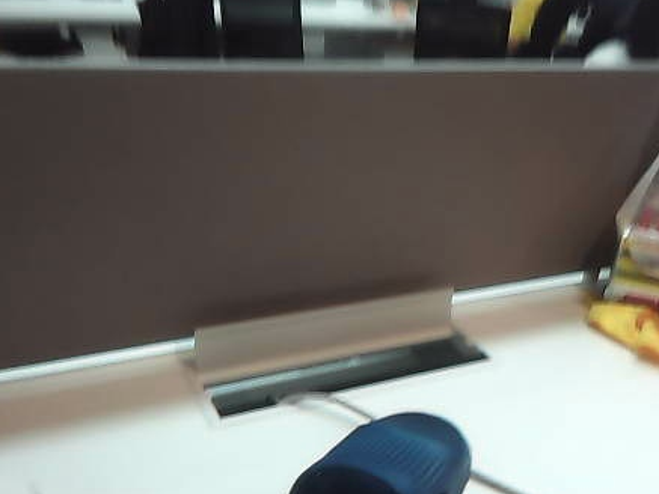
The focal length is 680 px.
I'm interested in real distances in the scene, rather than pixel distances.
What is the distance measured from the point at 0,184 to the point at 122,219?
12.0 cm

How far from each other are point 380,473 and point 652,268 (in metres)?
0.622

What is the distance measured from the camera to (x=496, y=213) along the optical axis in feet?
3.100

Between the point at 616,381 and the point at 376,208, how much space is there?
37.3cm

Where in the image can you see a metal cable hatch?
(331,348)

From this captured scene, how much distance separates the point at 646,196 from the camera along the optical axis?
98.8 cm

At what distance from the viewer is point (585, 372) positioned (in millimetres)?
880

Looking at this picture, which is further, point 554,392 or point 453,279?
point 453,279

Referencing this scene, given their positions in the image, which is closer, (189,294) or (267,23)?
(189,294)

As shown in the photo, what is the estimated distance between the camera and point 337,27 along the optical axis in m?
3.378

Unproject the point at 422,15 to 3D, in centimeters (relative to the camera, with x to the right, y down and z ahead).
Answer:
(38.9, -96.6, 291.9)

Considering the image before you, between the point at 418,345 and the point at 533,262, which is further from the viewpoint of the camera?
the point at 533,262

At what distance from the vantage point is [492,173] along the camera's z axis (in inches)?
35.77

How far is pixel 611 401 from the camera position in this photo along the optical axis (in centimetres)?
82.9

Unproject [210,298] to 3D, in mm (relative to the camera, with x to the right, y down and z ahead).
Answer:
(-141, 61, 801)

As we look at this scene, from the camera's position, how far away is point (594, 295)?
1086 mm

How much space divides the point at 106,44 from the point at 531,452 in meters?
2.847

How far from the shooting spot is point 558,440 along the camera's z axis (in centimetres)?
75.4
